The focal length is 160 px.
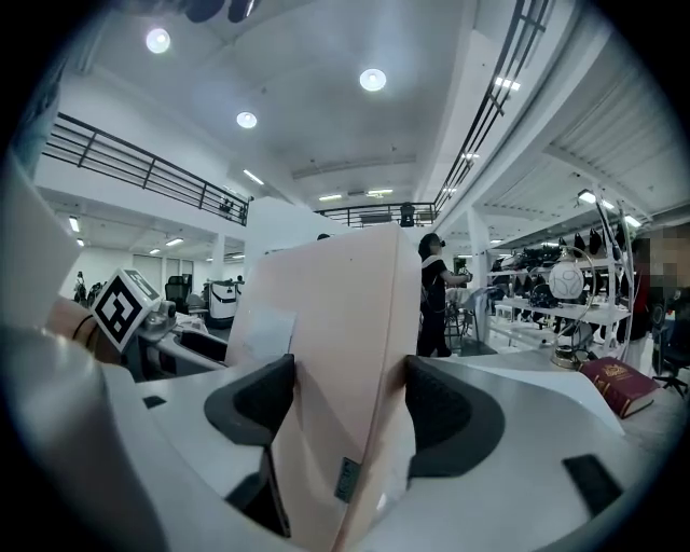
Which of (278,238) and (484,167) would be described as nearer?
(484,167)

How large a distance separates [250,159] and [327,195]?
4099 millimetres

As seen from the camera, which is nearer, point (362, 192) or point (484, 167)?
point (484, 167)

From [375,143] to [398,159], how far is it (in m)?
1.196

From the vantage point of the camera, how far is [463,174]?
273.5cm

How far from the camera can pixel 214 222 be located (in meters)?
3.372

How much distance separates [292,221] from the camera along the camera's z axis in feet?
13.069

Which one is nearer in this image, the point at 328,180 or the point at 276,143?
the point at 276,143

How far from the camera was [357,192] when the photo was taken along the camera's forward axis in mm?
7529

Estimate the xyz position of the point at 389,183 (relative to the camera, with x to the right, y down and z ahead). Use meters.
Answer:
(1.944, -4.461, 6.980)

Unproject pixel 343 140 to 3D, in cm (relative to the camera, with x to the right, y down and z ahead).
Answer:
(-18.6, -476.5, 467.4)

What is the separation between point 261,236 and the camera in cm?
417.1

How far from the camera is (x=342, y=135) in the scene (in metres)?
4.429

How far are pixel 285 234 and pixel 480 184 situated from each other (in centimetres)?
424.2

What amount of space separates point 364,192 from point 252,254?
5940 mm

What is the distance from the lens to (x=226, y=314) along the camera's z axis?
3058mm

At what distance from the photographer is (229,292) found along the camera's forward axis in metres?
3.191
